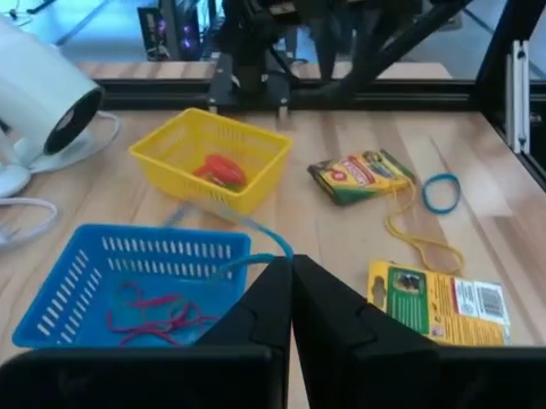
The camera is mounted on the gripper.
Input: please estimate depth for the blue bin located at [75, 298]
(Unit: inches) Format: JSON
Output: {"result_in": 11.8}
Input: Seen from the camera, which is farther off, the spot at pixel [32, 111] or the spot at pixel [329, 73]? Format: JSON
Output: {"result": "spot at pixel [32, 111]"}
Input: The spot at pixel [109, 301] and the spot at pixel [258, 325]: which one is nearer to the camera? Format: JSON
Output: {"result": "spot at pixel [258, 325]"}
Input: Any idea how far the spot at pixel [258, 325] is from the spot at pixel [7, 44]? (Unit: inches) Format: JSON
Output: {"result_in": 18.5}
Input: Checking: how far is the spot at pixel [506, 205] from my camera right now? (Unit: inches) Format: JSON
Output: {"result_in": 16.8}
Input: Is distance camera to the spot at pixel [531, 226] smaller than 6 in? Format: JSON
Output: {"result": false}
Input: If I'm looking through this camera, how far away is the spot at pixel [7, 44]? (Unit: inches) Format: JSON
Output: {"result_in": 15.1}
